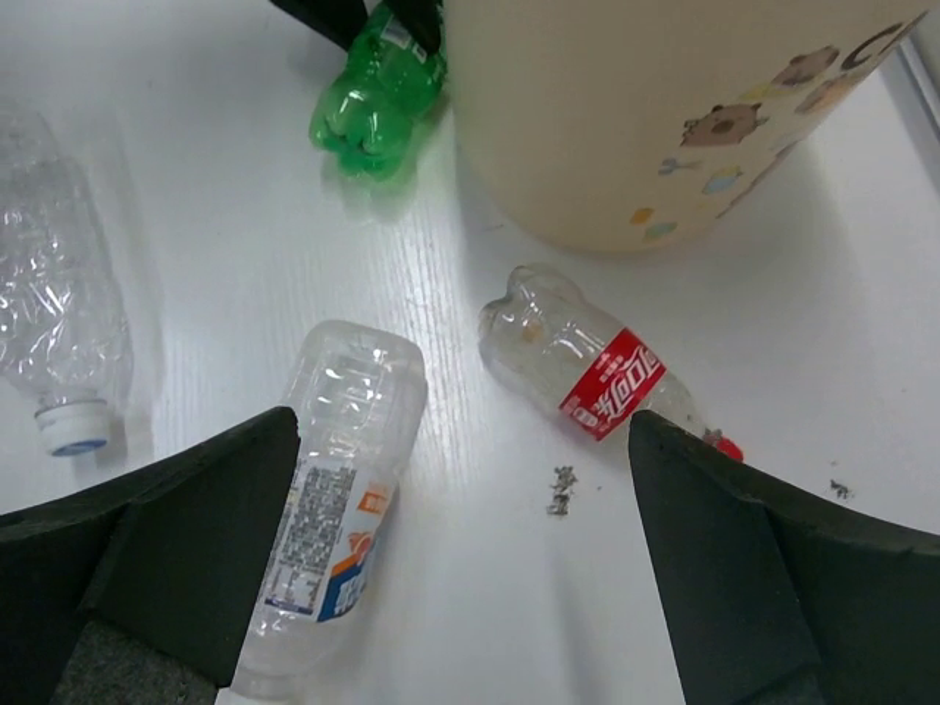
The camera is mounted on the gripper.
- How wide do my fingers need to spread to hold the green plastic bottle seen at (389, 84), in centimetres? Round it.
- Approx. 6 centimetres
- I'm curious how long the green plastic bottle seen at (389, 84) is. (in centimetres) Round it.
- Approx. 10 centimetres
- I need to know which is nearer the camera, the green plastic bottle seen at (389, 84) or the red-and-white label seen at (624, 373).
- The red-and-white label
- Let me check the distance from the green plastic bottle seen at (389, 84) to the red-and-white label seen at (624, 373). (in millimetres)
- Approx. 232 millimetres
